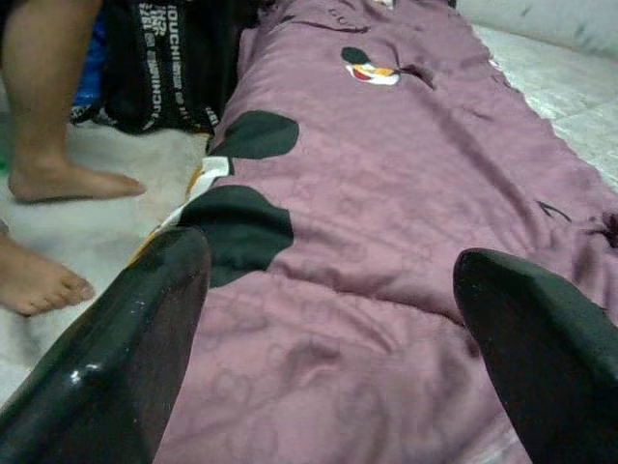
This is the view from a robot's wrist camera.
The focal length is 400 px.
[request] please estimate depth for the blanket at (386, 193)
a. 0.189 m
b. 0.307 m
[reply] b
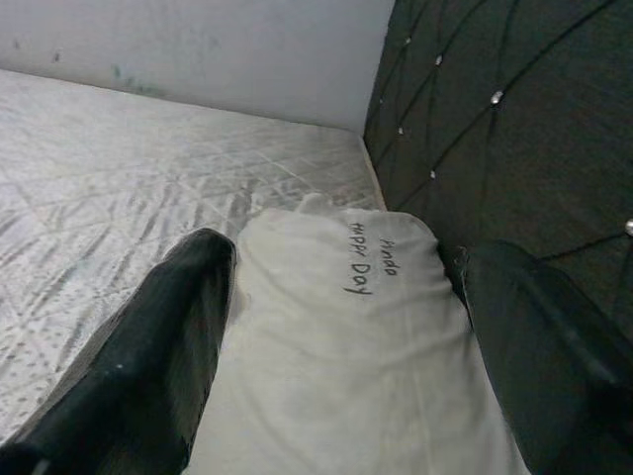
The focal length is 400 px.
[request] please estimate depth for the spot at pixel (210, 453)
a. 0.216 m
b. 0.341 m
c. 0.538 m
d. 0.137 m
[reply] b
